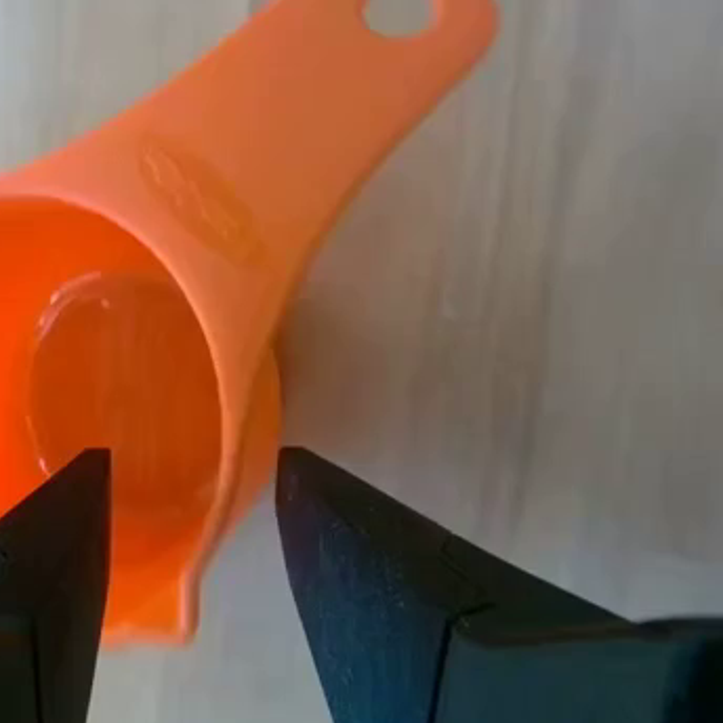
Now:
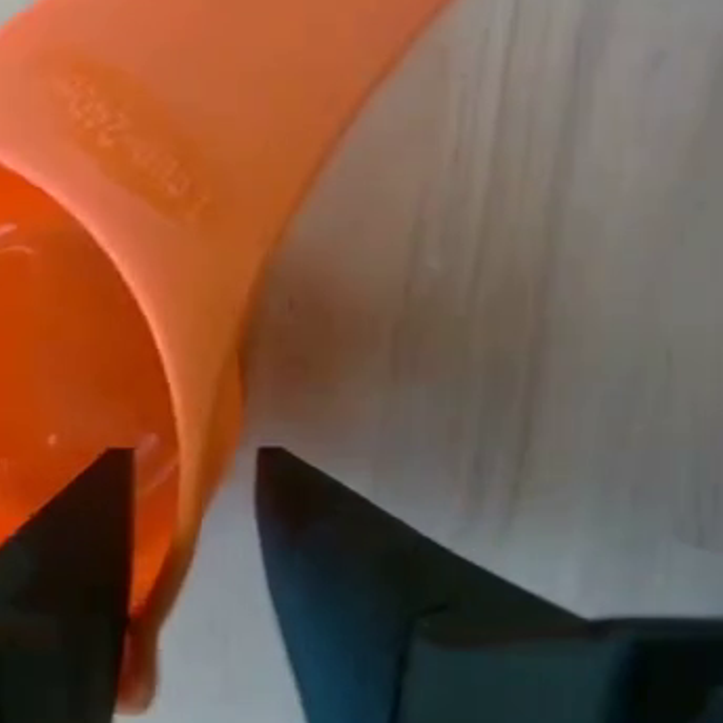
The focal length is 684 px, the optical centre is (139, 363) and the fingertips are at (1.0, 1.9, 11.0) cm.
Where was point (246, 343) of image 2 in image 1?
[287, 367]
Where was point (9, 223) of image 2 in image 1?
[97, 269]
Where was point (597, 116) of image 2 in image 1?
[582, 196]
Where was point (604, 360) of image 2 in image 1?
[594, 393]
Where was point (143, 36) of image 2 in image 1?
[221, 130]
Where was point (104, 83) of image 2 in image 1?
[182, 159]
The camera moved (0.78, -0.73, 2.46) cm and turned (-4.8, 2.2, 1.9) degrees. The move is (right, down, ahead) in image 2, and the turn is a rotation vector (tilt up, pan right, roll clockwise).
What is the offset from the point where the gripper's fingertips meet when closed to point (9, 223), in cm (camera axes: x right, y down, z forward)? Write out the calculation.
Same point in image 1: (97, 269)
Lens distortion: small
Corrected for the turn = (97, 269) rotated by (4.8, -2.2, -1.9) degrees = (66, 211)
Disparity in x = 66 - 9 = 57 px
Pixels from centre = 66 - 139 = -73 px
Depth = (focal length * move right - pixels from centre * move ahead) / disparity = (684 * 0.78 - (-73) * 2.46) / 57 = (533.52 - (-179.58)) / 57 = 713.1 / 57 = 12.5 cm
Right of the camera = (x - centre x) * depth / focal length = (9 - 139) * 12.5 / 684 = -2.4 cm
Down from the camera = (y - centre y) * depth / focal length = (223 - 363) * 12.5 / 684 = -2.6 cm
Offset = (right, down, depth) - fingertips = (-2.4, -2.6, 12.5) - (1.0, 1.9, 11.0) = (-3.4, -4.5, 1.5) cm
Between the fingers? no
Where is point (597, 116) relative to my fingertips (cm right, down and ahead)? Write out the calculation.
Same point in image 1: (582, 196)
Lens distortion: small
Corrected for the turn = (582, 196) rotated by (4.8, -2.2, -1.9) degrees = (549, 124)
Disparity in x = 549 - 597 = -48 px
Pixels from centre = 549 - 139 = 410 px
Depth = (focal length * move right - pixels from centre * move ahead) / disparity = (684 * 0.78 - 410 * 2.46) / (-48) = (533.52 - 1008.6) / (-48) = -475.08 / (-48) = 9.9 cm
Right of the camera ~ 6.8 cm
Down from the camera ~ -3.6 cm
Offset = (right, down, depth) - fingertips = (6.8, -3.6, 9.9) - (1.0, 1.9, 11.0) = (5.8, -5.5, -1.1) cm
Between the fingers? no
